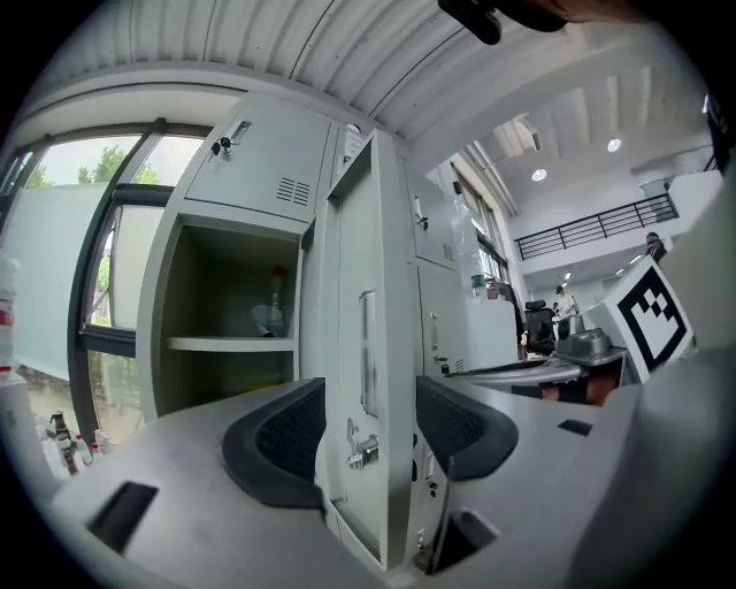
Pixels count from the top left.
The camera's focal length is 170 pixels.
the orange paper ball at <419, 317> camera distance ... Not visible.
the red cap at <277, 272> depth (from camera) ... 0.546 m.
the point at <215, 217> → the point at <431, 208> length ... 0.708 m.
